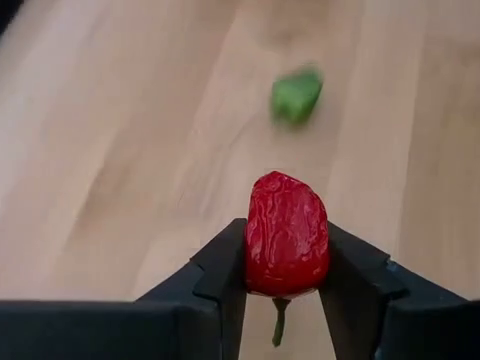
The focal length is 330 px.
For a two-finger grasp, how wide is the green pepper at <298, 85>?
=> Around 28 mm, I'd say.
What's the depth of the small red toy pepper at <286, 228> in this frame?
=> About 92 mm.
